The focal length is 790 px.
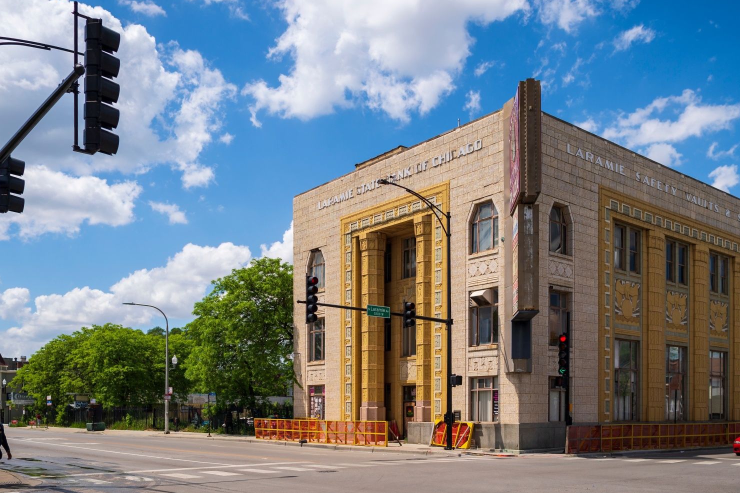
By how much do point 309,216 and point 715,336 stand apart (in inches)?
1030

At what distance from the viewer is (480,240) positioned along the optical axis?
37.0 m

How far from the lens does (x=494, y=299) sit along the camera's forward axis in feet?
117

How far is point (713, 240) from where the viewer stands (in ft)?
155

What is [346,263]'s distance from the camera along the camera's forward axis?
45622 mm

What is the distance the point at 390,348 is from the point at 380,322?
168 centimetres

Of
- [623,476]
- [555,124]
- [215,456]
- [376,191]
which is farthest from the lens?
[376,191]

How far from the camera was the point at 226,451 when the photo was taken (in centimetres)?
3357

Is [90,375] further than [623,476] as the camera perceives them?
Yes

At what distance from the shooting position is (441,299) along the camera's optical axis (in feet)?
125

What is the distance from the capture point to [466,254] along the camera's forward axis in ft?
123

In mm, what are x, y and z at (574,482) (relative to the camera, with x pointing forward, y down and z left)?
(19272, 5877, -5081)

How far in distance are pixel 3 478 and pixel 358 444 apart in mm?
20898

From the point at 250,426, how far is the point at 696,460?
33185 millimetres

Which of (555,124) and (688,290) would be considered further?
(688,290)

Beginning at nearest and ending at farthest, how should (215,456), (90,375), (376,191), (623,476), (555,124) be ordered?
(623,476), (215,456), (555,124), (376,191), (90,375)

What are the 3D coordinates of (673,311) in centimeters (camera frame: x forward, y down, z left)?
(4375, 368, -1716)

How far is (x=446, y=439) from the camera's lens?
34.6 metres

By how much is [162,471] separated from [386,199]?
22990 mm

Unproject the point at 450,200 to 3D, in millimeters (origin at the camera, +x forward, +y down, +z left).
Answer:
(38586, -2267, -3946)

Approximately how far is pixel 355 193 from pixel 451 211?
8.76 metres

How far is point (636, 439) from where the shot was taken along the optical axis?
3460 centimetres

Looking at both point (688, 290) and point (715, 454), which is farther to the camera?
point (688, 290)
